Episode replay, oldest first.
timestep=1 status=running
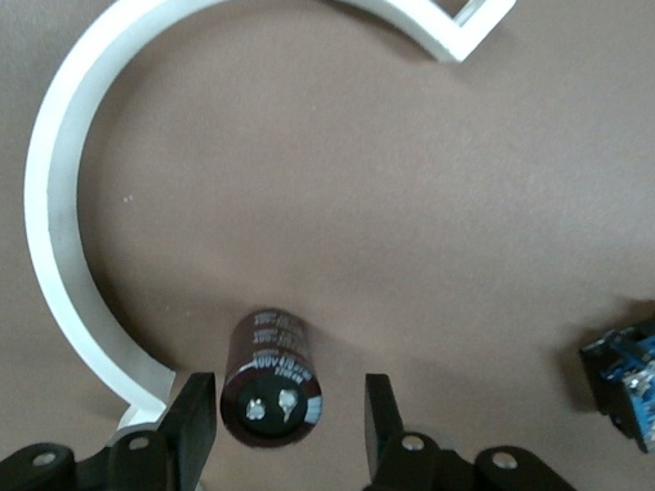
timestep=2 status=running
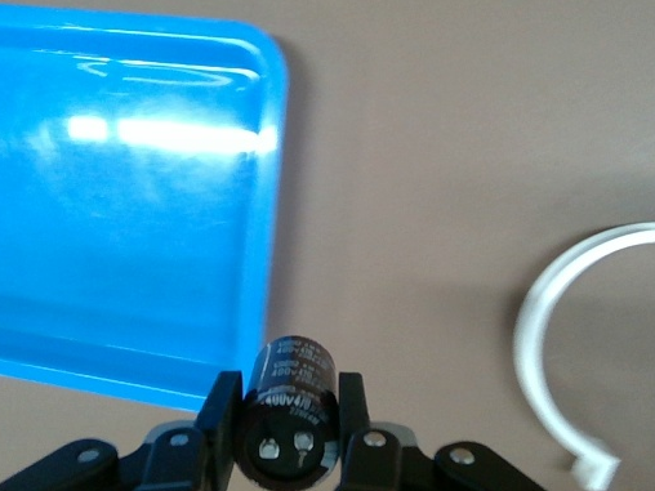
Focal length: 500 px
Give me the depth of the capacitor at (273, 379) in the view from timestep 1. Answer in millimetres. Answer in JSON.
{"estimate_mm": 141}
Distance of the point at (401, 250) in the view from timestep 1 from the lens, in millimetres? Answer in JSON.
{"estimate_mm": 187}
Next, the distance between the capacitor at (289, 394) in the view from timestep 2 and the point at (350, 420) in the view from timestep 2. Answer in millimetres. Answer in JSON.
{"estimate_mm": 19}
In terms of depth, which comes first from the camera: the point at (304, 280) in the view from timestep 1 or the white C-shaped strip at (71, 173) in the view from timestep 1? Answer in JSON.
{"estimate": "white C-shaped strip at (71, 173) in the view from timestep 1"}
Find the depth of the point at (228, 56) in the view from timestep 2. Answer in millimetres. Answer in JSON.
{"estimate_mm": 318}
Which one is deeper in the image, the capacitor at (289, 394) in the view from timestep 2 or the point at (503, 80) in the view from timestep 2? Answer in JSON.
{"estimate": "point at (503, 80) in the view from timestep 2"}
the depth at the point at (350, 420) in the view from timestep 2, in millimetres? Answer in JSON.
{"estimate_mm": 132}
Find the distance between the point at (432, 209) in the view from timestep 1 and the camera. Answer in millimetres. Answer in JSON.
{"estimate_mm": 185}
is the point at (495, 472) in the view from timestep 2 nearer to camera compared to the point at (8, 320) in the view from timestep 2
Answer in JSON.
{"estimate": true}
